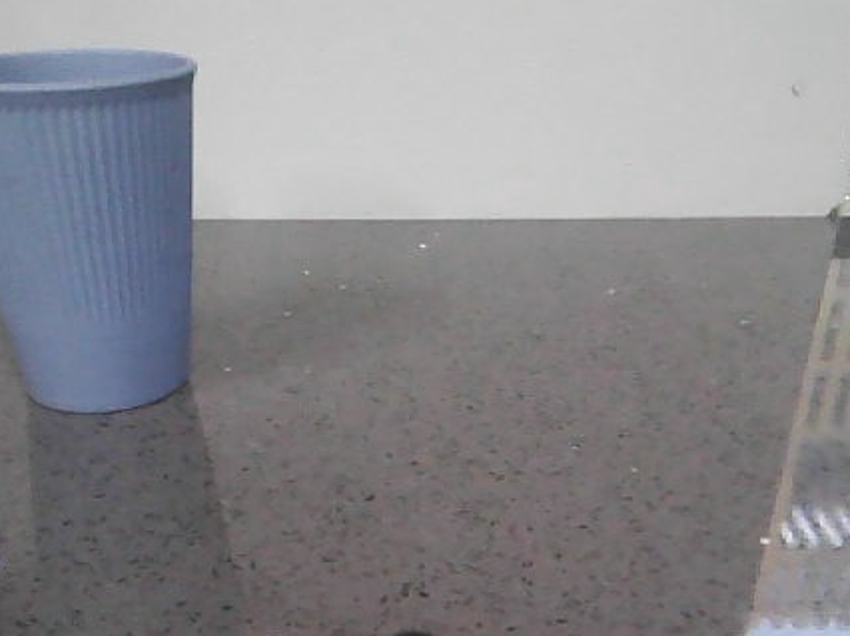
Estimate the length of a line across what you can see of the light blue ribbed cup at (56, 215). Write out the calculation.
Actual size ≈ 12.2 cm
Opposite edges: (56, 52), (56, 407)
Apparent size = 407 − 52 = 355 px
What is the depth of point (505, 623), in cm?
23.2
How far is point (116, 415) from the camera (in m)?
0.33
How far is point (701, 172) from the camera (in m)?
0.53
